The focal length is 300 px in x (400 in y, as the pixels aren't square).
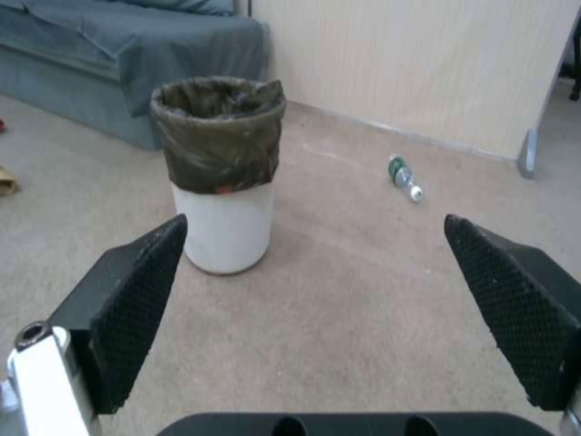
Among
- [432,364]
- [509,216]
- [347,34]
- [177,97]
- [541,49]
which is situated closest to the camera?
[432,364]

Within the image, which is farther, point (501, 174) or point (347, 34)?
point (347, 34)

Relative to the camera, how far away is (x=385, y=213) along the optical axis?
0.822 metres

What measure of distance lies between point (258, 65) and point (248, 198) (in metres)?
1.058

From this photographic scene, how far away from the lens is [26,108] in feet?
3.985

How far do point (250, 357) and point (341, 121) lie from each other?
1.092 metres

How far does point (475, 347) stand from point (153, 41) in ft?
3.275

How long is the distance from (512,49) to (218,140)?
1.229 metres

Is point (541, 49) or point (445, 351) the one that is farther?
point (541, 49)

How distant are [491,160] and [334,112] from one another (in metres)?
0.707

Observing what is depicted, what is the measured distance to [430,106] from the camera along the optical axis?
132.6 centimetres

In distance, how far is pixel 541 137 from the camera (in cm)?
152.2

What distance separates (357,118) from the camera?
1.491m

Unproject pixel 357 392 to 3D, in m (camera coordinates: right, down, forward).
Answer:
(0.100, 0.193, 0.434)

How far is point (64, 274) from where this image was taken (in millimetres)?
567

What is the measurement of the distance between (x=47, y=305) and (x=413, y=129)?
4.607ft

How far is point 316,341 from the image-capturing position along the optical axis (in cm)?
49.5

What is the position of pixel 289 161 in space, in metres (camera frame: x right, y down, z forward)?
(-0.003, -0.143, 1.004)

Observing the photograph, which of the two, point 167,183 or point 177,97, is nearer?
point 177,97

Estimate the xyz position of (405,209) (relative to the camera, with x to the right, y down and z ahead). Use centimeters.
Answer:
(33.0, -2.0, 84.9)

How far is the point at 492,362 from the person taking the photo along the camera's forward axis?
48.9 cm

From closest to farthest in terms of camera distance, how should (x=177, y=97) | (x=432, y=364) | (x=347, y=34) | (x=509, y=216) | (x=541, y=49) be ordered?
(x=432, y=364), (x=177, y=97), (x=509, y=216), (x=541, y=49), (x=347, y=34)

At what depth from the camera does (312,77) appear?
1526 mm
